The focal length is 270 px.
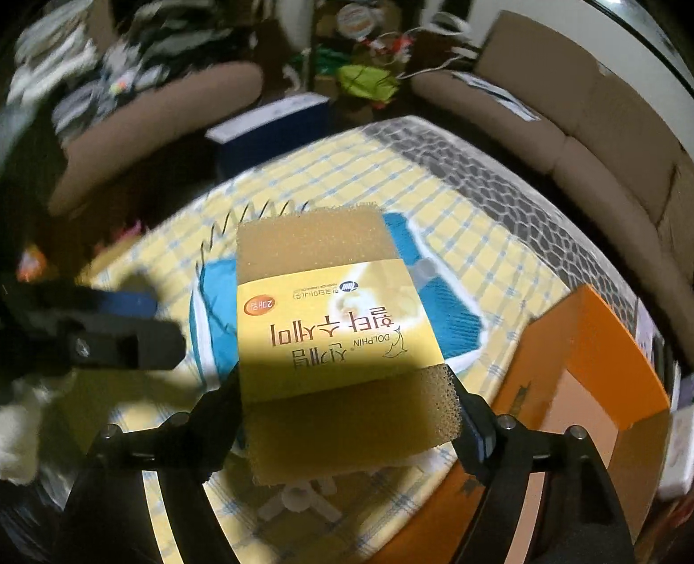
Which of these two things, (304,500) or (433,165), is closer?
(304,500)

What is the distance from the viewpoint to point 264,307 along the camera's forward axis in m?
0.101

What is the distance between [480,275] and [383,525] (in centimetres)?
25.5

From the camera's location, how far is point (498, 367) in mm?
216

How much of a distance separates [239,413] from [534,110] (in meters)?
1.526

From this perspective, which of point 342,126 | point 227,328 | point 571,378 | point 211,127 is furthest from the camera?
point 342,126

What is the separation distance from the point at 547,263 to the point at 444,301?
0.218 m

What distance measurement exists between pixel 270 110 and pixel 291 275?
799mm

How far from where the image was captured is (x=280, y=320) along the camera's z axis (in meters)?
0.097

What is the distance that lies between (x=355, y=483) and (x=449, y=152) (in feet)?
1.573

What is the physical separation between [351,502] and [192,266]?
24.8 cm

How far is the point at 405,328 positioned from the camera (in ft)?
0.317

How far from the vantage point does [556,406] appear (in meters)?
0.199

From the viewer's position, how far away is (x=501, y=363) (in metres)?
0.218

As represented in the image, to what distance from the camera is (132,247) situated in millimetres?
239

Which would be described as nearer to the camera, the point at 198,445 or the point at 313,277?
the point at 198,445

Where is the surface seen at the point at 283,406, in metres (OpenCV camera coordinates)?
(-0.020, 0.040, 0.080)

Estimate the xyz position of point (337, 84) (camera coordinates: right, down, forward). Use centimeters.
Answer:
(-4.3, -101.8, 114.9)

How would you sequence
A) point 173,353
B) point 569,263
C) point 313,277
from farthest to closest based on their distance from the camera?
point 569,263
point 313,277
point 173,353

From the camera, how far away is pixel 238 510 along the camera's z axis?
0.135 metres

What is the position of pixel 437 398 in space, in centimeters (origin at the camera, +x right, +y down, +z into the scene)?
(3.1, 3.9, 8.3)

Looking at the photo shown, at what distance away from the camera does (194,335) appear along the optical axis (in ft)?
0.619
